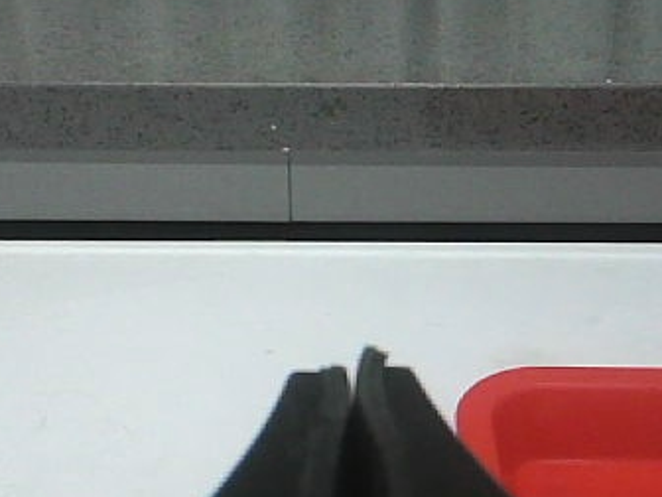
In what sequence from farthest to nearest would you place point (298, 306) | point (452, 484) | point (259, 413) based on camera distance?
point (298, 306), point (259, 413), point (452, 484)

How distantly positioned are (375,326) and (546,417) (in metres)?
0.12

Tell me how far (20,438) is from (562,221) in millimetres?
326

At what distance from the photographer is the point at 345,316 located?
0.50m

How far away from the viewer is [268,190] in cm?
56.9

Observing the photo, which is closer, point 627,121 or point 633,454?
point 633,454

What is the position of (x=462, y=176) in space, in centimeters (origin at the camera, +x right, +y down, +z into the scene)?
(7.7, -4.2, 56.1)

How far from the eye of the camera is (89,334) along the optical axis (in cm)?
48.9

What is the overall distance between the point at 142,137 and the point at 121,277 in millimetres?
80

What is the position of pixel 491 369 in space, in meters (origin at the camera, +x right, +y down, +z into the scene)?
(0.076, 0.057, 0.457)

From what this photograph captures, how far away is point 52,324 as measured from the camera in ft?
1.64

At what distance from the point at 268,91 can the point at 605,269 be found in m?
0.21

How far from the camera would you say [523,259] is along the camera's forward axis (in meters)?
0.55

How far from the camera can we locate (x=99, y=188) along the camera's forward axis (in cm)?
57.4

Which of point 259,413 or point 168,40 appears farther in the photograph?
point 168,40

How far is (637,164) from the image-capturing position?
0.55 metres

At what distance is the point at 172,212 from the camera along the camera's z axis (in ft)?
1.90

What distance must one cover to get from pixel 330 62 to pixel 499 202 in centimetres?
13.0

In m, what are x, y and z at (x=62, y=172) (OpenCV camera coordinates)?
(-0.157, -0.045, 0.569)

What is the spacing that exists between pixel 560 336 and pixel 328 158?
166mm

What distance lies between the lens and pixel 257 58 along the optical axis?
22.74 inches

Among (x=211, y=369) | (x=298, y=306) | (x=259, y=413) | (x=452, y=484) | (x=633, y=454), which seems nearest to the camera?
(x=452, y=484)

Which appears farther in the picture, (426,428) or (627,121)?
(627,121)
